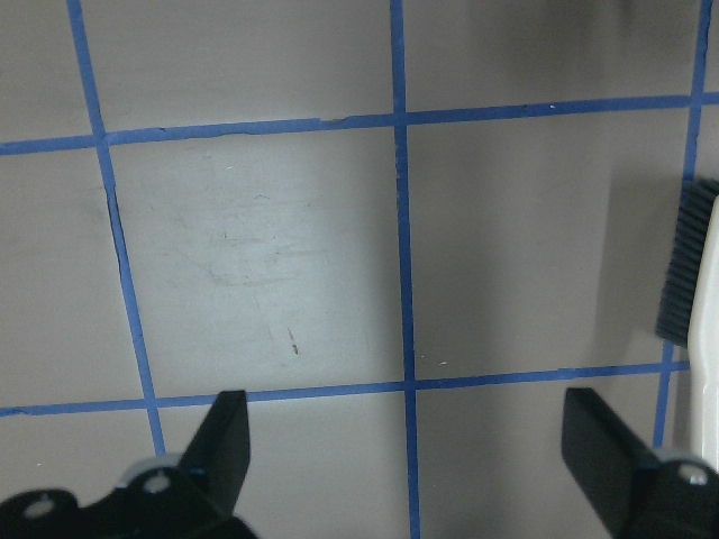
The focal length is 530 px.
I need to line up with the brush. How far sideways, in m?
Right by 0.270 meters.
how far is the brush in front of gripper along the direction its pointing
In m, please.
0.311 meters.
